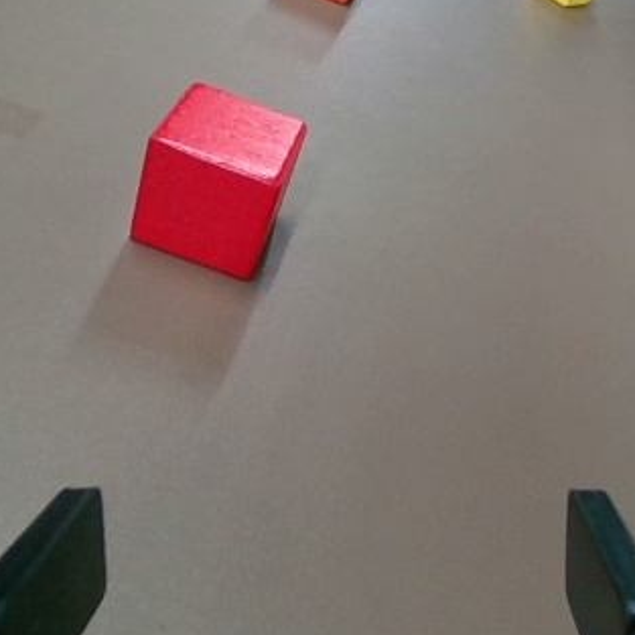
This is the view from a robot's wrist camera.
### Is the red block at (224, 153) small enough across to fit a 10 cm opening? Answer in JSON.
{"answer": true}

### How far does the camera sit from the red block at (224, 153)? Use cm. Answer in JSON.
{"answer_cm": 28.5}

